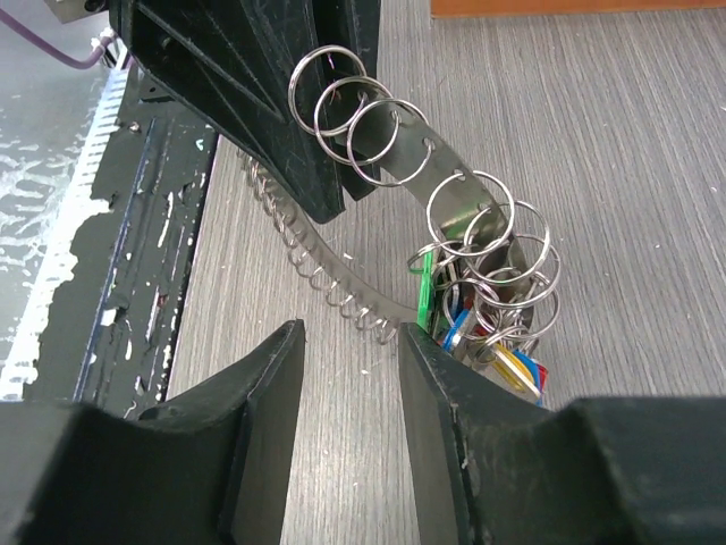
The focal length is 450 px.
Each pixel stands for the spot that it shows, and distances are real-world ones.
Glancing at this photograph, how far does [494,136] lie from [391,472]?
0.23 meters

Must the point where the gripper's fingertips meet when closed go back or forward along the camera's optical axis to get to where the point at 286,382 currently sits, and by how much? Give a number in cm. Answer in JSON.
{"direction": "back", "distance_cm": 3.8}

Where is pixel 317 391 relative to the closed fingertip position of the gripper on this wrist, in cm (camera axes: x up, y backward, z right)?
(-4.9, -11.5, -2.1)

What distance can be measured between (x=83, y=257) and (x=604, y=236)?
0.37 m

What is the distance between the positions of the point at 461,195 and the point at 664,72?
0.30 metres

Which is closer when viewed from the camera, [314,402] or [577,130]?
[314,402]

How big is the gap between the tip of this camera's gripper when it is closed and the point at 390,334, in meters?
0.12

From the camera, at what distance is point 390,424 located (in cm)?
24.8

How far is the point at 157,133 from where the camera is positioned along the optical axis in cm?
38.4

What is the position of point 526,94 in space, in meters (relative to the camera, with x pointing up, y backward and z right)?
(0.135, -0.328, 0.126)

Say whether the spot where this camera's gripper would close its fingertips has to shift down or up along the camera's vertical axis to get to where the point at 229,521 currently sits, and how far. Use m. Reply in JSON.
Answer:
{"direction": "down", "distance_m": 0.021}

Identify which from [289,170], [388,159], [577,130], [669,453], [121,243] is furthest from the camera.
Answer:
[121,243]

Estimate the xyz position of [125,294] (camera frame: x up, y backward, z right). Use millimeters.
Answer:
(-12, -319, -167)

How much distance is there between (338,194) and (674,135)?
0.886 ft

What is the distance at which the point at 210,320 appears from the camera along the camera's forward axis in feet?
0.98

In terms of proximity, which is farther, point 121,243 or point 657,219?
point 121,243

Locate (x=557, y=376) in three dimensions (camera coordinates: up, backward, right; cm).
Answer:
(-5.4, -24.2, 11.0)

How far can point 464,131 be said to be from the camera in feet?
1.06

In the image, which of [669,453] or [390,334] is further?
[390,334]

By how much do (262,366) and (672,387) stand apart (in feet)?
0.75

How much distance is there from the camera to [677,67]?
313 millimetres

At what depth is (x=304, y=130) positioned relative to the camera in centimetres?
12.3

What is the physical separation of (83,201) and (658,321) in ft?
1.38

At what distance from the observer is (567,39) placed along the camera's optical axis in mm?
343

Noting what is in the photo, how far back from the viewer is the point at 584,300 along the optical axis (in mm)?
256

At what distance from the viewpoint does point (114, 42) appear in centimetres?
45.8

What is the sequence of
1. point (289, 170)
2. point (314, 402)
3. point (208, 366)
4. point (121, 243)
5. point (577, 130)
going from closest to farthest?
1. point (289, 170)
2. point (314, 402)
3. point (208, 366)
4. point (577, 130)
5. point (121, 243)
